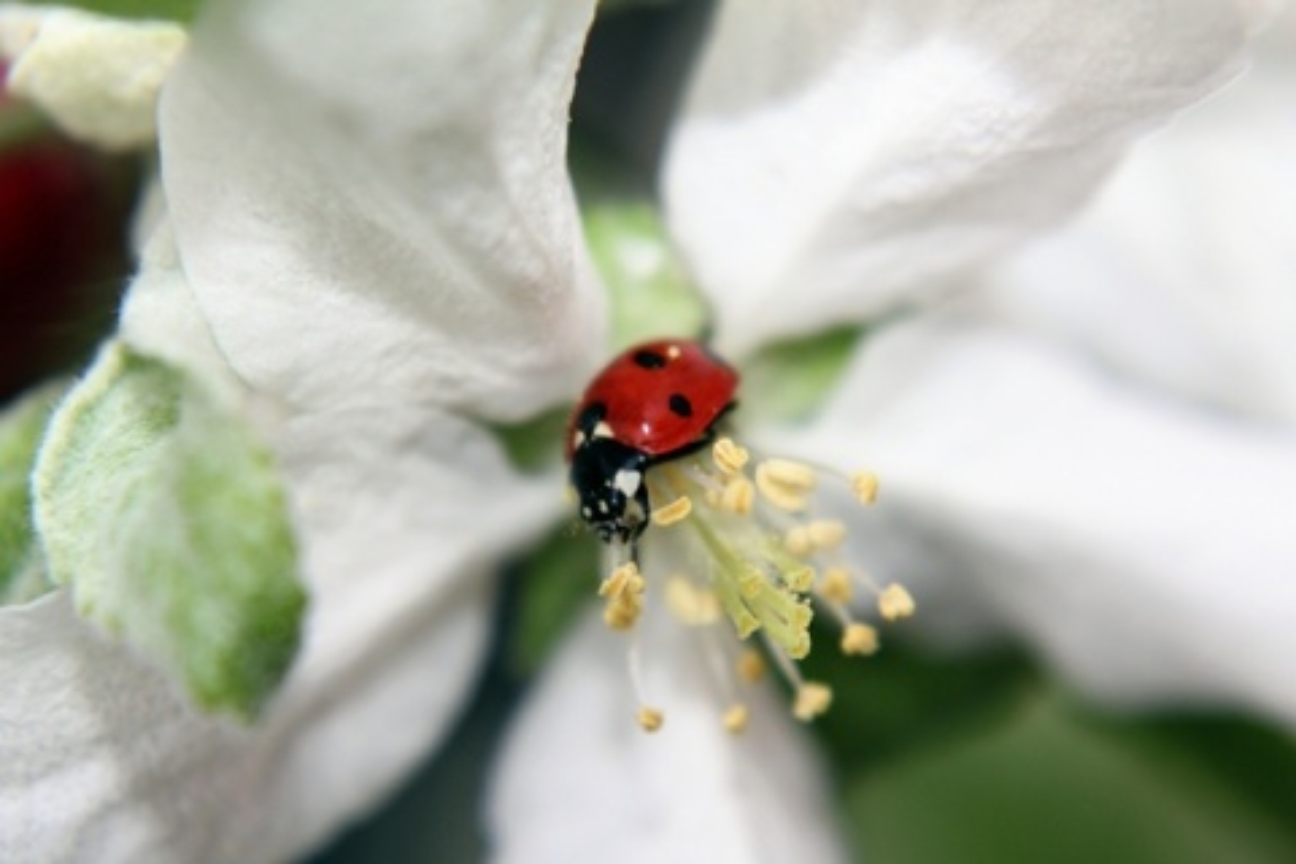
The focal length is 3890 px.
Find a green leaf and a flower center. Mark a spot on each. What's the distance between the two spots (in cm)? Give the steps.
Green leaf: at (171, 527), depth ~ 10.9 cm
Flower center: at (749, 568), depth ~ 12.6 cm
Gap across the image ~ 1.7 cm
Depth gap = 12.6 - 10.9 = 1.7 cm
Straight-line distance = sqrt(gap across the image**2 + depth gap**2) = sqrt(1.7**2 + 1.7**2) = 2.4 cm
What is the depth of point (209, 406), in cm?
10.9
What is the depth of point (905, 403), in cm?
13.6
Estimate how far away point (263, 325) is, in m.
0.115
